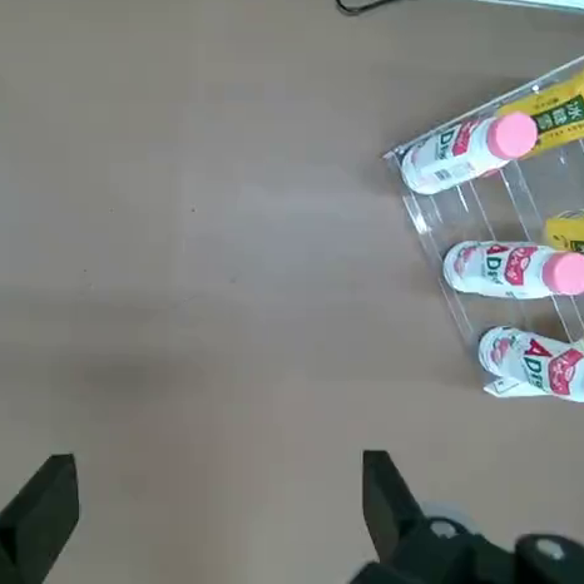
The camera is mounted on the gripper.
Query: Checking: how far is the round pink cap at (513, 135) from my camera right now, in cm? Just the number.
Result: 43.2
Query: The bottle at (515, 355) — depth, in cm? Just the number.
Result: 56.9
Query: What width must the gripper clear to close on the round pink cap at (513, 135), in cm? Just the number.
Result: 4.4
